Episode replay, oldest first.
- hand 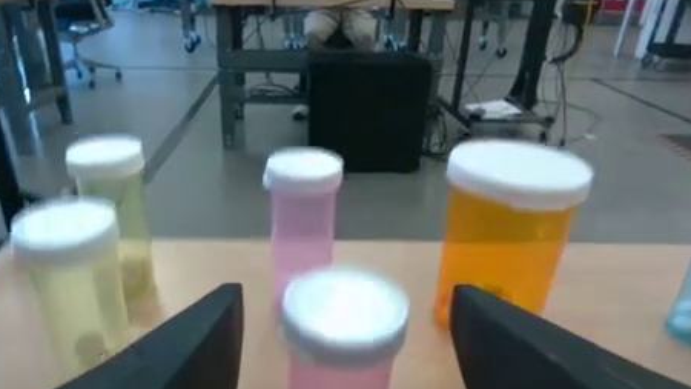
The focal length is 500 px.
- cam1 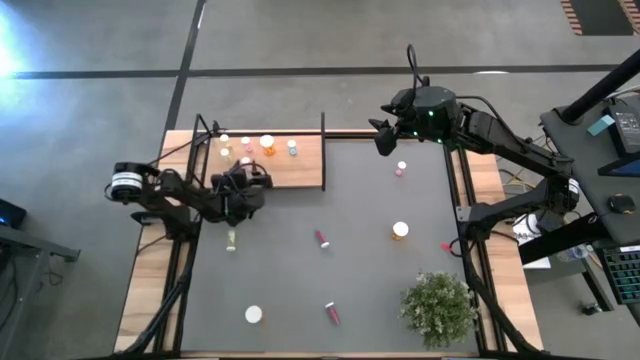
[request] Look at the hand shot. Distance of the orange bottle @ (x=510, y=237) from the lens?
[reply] 0.17 m.
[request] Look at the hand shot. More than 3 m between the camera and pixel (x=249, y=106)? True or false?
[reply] True.
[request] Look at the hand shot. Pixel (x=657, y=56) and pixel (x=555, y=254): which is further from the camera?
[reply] Pixel (x=657, y=56).
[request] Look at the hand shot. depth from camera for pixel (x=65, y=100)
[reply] 3.11 m.
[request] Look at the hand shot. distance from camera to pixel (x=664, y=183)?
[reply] 2.56 m.
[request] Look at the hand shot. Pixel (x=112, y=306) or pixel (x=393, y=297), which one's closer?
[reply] Pixel (x=393, y=297).
